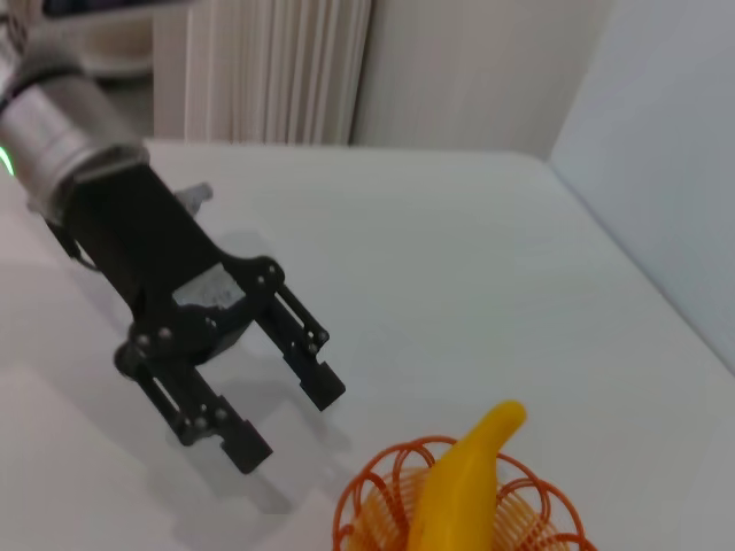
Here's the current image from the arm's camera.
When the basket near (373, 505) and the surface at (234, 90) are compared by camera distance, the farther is the surface at (234, 90).
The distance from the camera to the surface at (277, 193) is 0.574 m.
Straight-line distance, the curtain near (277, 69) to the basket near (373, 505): 1.408 m.
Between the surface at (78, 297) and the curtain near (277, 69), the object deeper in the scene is the curtain near (277, 69).
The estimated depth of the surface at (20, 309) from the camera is 0.424 m.
